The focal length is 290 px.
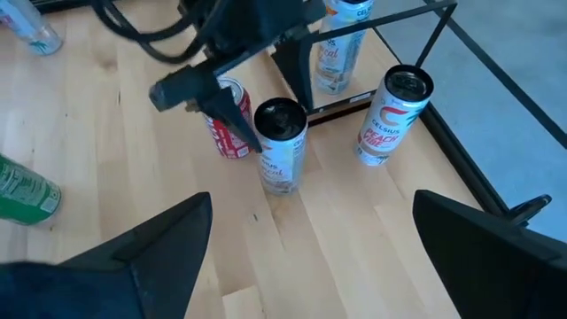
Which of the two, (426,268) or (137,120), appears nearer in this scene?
(426,268)

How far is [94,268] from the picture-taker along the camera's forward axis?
55 millimetres

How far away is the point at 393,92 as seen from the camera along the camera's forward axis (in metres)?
0.315

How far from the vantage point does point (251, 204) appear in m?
0.418

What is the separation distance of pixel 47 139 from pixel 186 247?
528 millimetres

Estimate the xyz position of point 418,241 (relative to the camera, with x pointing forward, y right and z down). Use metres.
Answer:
(0.392, 0.185, 0.112)

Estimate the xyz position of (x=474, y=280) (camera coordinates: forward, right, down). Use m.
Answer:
(0.077, 0.052, 0.033)

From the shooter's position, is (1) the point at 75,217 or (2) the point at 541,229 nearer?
(1) the point at 75,217

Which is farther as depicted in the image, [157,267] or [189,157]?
[189,157]

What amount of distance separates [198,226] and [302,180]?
345mm

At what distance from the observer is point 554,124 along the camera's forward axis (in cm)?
148.3

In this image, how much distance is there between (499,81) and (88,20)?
192.7 cm

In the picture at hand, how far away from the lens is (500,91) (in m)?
1.585

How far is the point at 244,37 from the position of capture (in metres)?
0.236

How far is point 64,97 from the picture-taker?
510 mm

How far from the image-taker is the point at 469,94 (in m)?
1.575

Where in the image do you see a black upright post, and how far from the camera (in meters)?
[435, 38], 0.394 meters

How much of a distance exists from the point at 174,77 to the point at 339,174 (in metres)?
0.295
